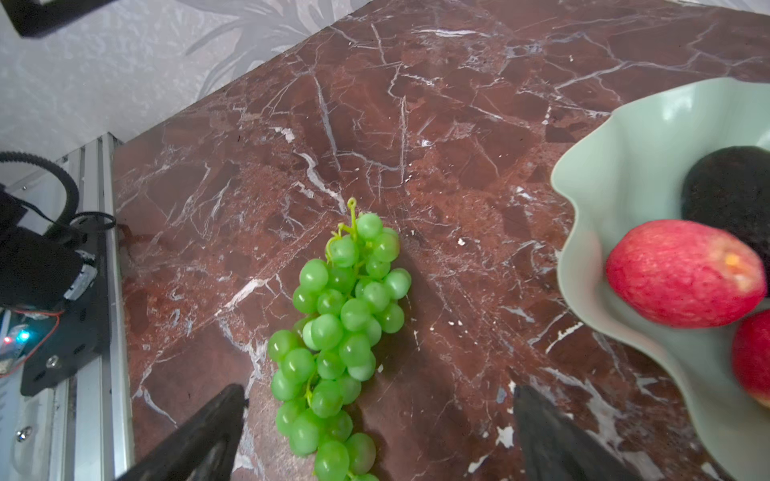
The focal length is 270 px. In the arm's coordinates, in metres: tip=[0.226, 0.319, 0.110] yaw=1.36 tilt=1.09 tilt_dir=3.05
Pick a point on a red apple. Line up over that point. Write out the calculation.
Red apple: pixel (683, 271)
Spot straight below the gripper: (405, 417)
Offset right in the image: about 0.155 m
Offset up in the image: about 0.056 m
Image right, in the arm's axes = (cos(yaw), sin(yaw)) = (cos(1.36), sin(1.36)) = (0.209, 0.978)
Image up, in the arm's axes = (-sin(yaw), cos(yaw)) = (-0.978, 0.209)
Move = offset right * image right + offset up * image up = 0.155 * (0.209, 0.978) + 0.056 * (-0.978, 0.209) = (-0.022, 0.163) m
Goal = tip + move = (0.226, 0.319) + (-0.022, 0.163) = (0.204, 0.482) m
Length of the move = sqrt((-0.022)^2 + 0.163^2) = 0.164 m
Lined up to begin with (within 0.02 m)? 0.164 >= 0.02, so no
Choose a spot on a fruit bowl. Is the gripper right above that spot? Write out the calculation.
Fruit bowl: pixel (619, 176)
Spot straight below the gripper: (405, 417)
Offset right in the image: about 0.160 m
Offset up in the image: about 0.126 m
Image right, in the arm's axes = (cos(yaw), sin(yaw)) = (cos(1.36), sin(1.36)) = (0.209, 0.978)
Image up, in the arm's axes = (-sin(yaw), cos(yaw)) = (-0.978, 0.209)
Move = offset right * image right + offset up * image up = 0.160 * (0.209, 0.978) + 0.126 * (-0.978, 0.209) = (-0.090, 0.183) m
Goal = tip + move = (0.226, 0.319) + (-0.090, 0.183) = (0.136, 0.502) m
Length of the move = sqrt((-0.090)^2 + 0.183^2) = 0.204 m
Lined up (within 0.02 m)? 0.204 >= 0.02, so no
